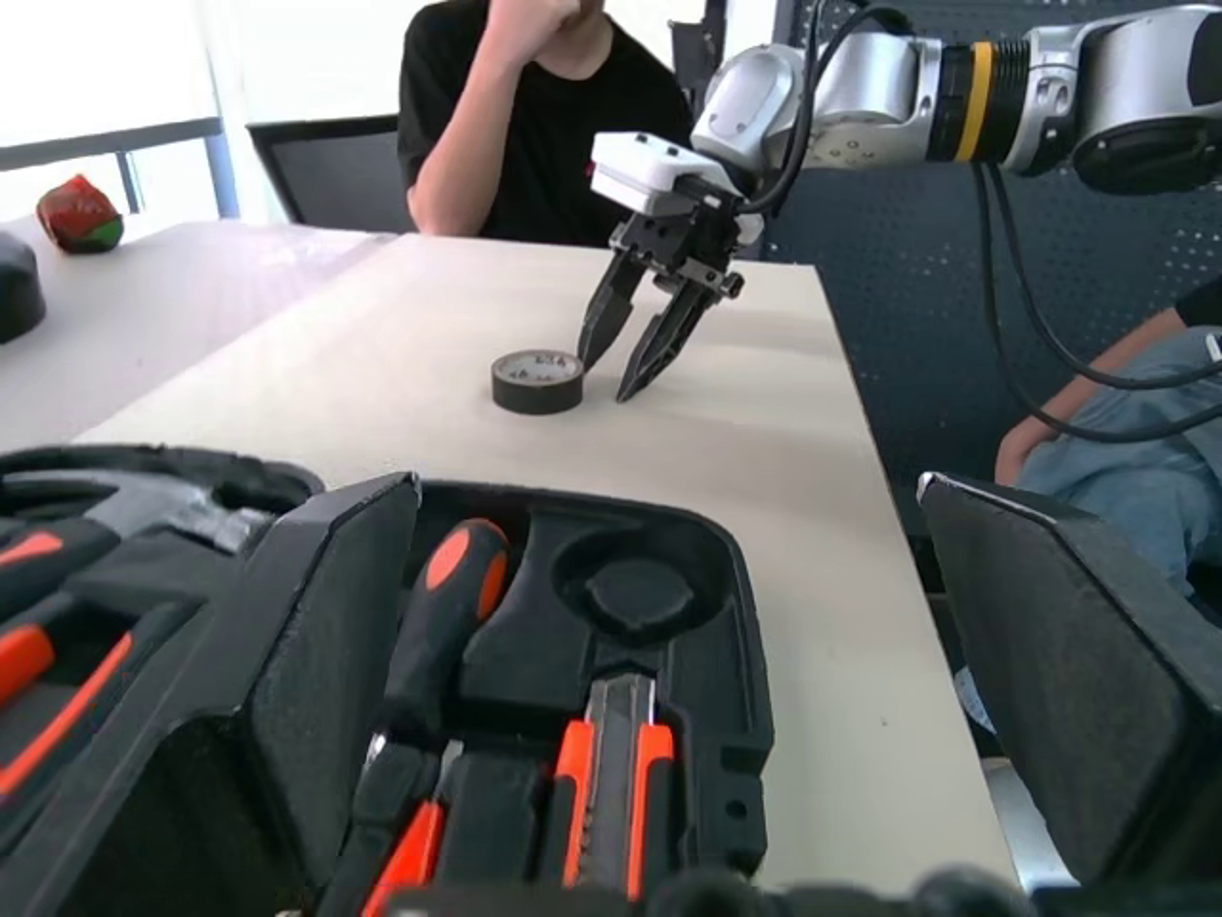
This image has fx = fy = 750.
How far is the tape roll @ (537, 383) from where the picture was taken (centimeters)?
40.3
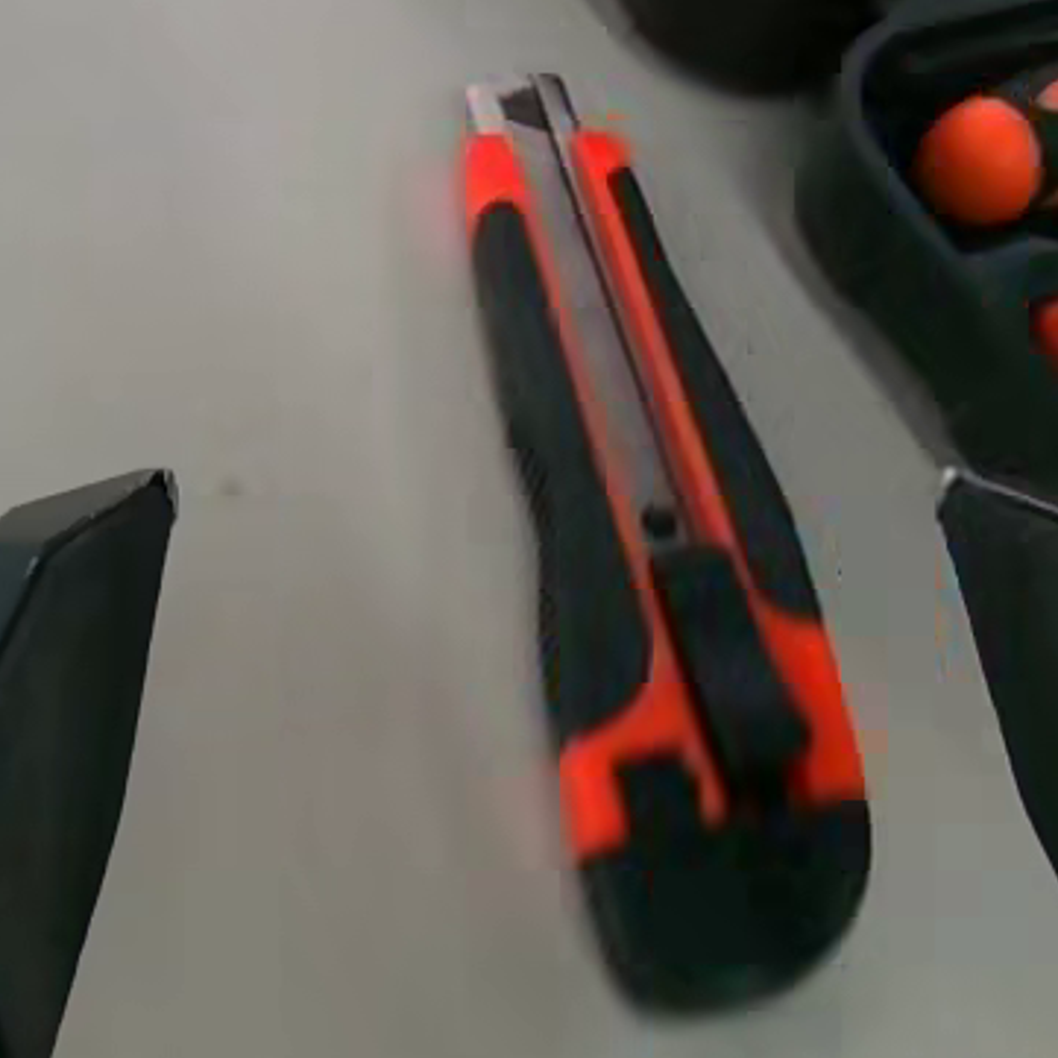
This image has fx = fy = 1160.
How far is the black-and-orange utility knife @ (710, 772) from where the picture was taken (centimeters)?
14.2
